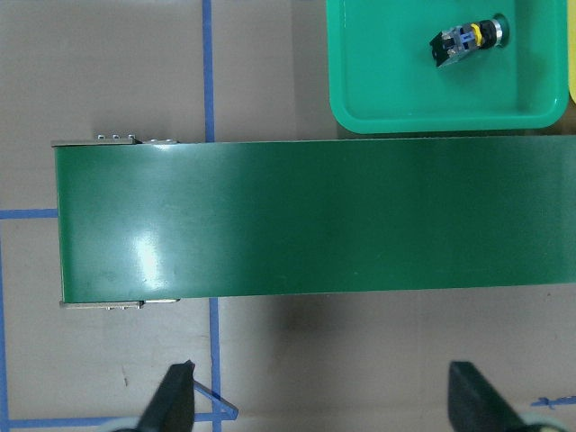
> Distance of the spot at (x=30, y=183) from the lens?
Approximately 46.1cm
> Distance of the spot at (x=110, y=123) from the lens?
Approximately 46.3cm
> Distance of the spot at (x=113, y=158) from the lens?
Approximately 39.5cm
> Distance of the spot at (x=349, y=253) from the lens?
Approximately 41.0cm
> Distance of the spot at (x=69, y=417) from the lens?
Approximately 47.2cm
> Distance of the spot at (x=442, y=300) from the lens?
Approximately 48.9cm
